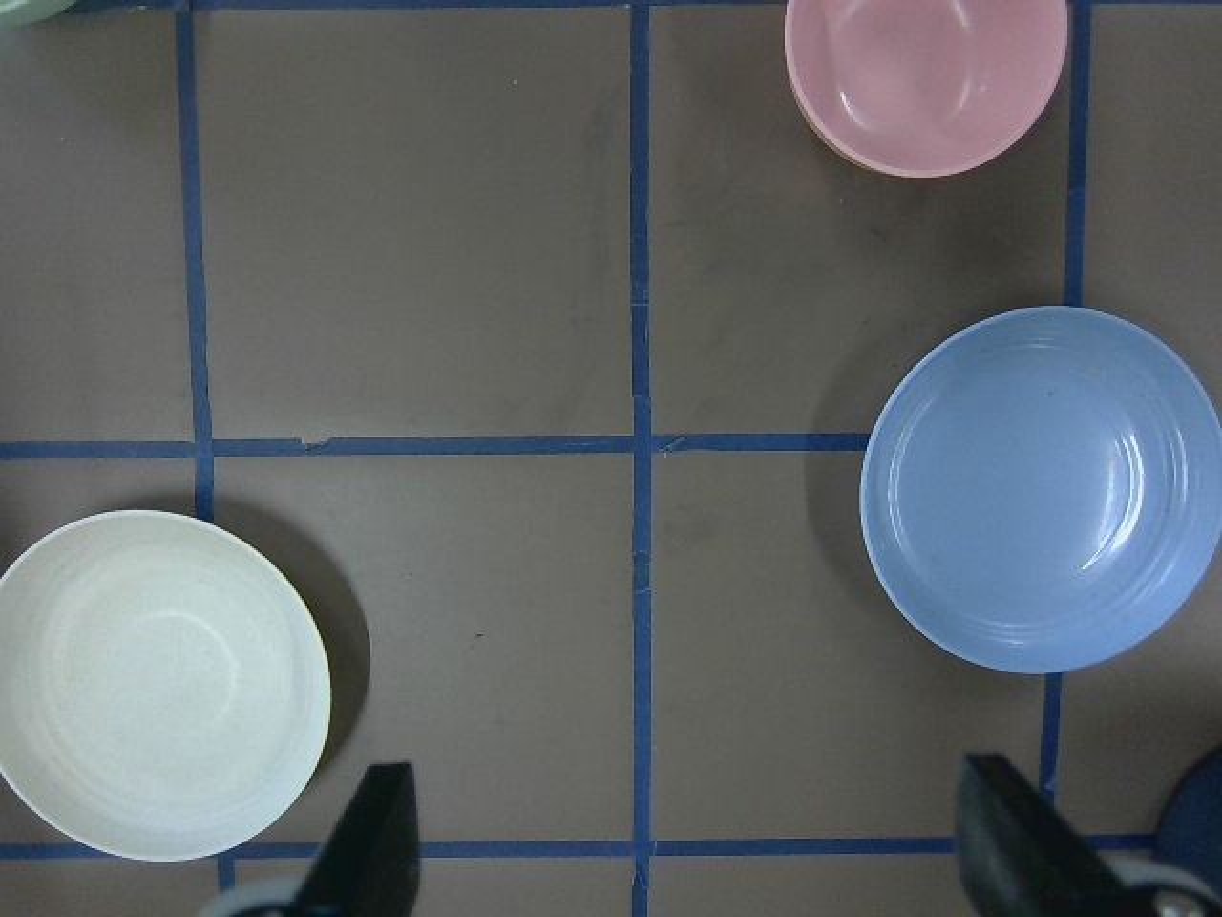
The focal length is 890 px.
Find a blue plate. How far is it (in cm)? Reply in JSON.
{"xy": [1041, 476], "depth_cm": 49.8}
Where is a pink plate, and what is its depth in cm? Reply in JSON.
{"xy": [913, 86], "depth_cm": 47.1}
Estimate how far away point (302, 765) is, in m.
0.50
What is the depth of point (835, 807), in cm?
52.3
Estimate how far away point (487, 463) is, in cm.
50.1
